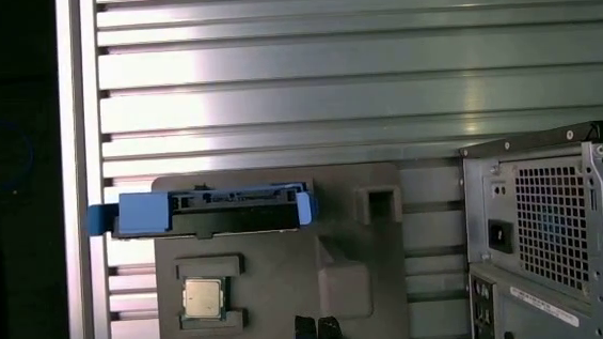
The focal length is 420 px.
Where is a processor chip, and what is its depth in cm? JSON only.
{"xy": [203, 293], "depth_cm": 35.4}
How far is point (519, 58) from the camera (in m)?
0.383
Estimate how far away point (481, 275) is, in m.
0.342
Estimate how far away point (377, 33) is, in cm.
38.3
